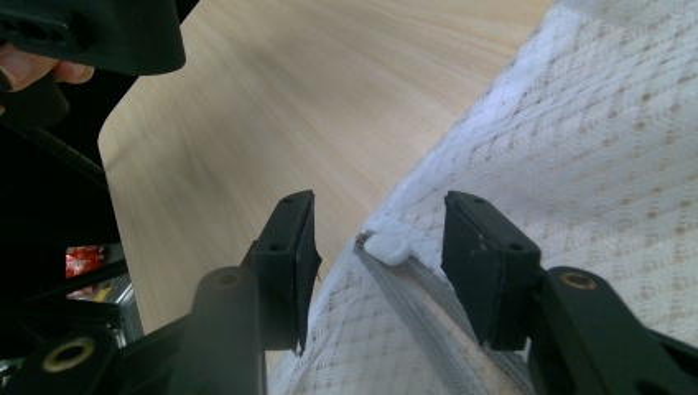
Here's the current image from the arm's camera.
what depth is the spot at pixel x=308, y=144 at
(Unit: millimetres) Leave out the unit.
184
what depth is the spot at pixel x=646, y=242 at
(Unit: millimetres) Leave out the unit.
96
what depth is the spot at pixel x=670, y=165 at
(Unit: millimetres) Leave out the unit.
95
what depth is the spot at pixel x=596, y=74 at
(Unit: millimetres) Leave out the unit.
110
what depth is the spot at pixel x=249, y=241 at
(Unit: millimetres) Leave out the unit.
182
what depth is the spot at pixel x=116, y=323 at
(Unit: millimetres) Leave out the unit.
1279
